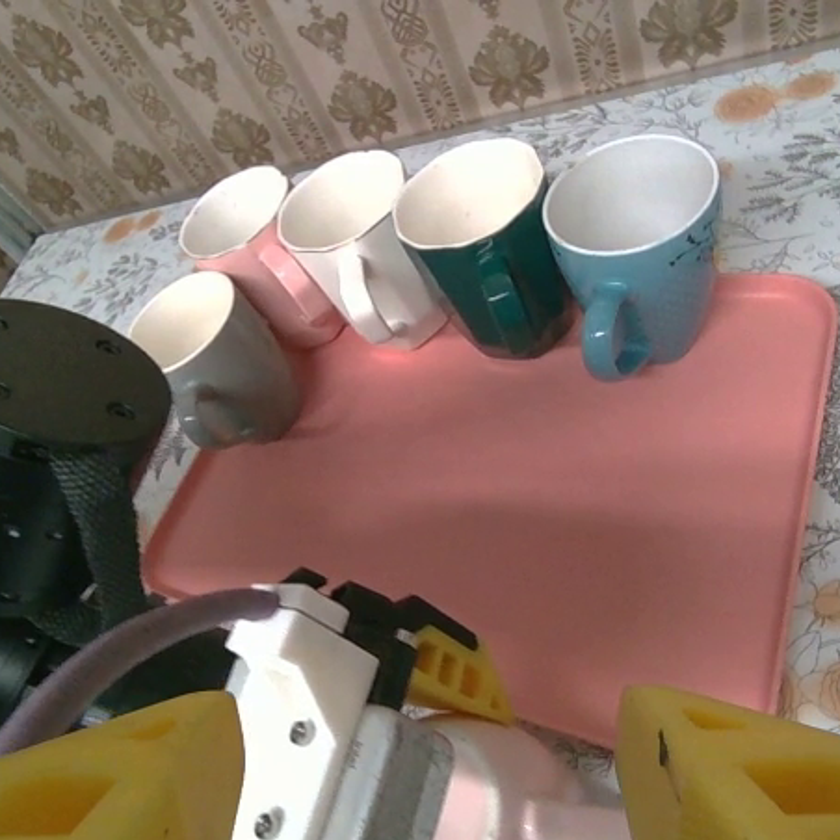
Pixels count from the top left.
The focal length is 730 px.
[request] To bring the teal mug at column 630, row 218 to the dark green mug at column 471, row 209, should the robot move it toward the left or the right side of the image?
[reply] Left.
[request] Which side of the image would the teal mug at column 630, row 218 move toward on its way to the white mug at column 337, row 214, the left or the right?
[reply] Left.
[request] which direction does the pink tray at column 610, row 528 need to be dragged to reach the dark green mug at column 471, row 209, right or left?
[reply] Left.
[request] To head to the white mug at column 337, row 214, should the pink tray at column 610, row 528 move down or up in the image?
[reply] Up.
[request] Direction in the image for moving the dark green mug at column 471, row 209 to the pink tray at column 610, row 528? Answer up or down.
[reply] Down.
